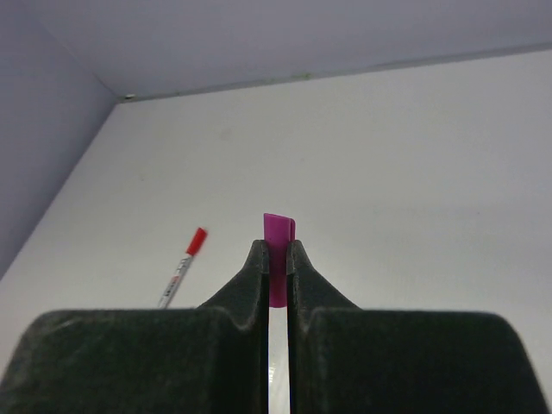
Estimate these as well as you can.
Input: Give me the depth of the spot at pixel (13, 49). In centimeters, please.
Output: 64.1 cm
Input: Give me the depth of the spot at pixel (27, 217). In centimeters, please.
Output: 68.1 cm
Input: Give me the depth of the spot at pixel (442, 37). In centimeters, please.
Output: 49.2 cm
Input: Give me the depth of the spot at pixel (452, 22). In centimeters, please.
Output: 47.1 cm
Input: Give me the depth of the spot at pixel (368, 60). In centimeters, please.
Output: 55.5 cm
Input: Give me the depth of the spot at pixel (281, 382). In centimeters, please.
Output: 34.5 cm
